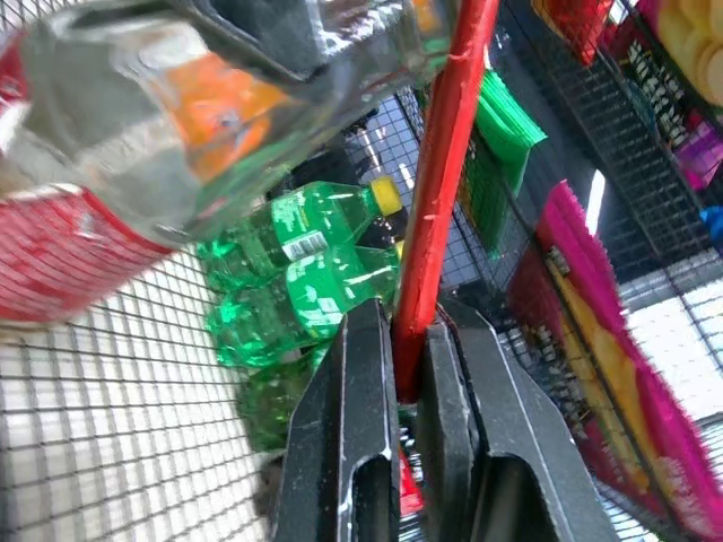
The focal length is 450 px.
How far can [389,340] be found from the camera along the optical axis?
0.077m

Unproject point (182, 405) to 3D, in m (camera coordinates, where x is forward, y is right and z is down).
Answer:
(0.247, -0.099, 0.076)

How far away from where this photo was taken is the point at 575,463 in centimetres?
5.8

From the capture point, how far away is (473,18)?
0.066 metres

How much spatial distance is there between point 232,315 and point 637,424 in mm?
243

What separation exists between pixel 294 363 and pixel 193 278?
0.097m

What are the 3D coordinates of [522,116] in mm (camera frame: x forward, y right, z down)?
(194, 72, -68)

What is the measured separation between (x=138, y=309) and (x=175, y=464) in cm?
8.4

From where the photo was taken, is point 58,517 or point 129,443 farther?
point 129,443

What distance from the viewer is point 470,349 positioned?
0.073 metres

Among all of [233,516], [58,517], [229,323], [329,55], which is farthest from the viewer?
[229,323]

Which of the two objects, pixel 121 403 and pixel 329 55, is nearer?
pixel 329 55

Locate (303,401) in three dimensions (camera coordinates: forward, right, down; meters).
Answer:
(0.068, -0.009, 0.020)

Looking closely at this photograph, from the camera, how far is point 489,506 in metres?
0.060

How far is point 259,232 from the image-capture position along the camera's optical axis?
1.094 feet

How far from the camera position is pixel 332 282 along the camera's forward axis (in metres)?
0.294

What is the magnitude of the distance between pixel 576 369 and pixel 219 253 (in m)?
0.255

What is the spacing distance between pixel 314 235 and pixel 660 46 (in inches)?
9.80

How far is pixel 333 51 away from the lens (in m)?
0.071

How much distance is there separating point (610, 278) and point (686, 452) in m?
0.064

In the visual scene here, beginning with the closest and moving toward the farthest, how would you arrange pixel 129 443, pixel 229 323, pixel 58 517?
pixel 58 517 → pixel 129 443 → pixel 229 323

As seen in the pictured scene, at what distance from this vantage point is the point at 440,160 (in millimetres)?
69

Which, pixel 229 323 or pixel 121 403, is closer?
pixel 121 403
